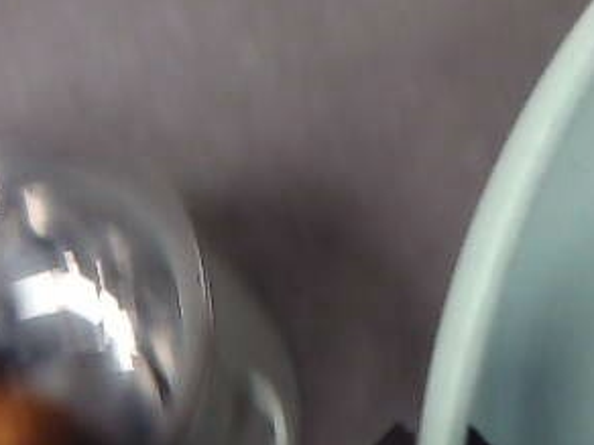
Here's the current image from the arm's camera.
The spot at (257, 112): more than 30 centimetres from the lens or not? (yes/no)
Yes
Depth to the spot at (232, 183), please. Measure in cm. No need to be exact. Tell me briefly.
Its depth is about 59 centimetres.
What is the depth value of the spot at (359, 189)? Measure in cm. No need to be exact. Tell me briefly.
The spot at (359, 189) sits about 56 centimetres away.
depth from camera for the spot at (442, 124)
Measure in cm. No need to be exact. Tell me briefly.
It's 57 centimetres away.
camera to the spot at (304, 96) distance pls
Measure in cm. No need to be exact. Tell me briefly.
Maybe 62 centimetres.
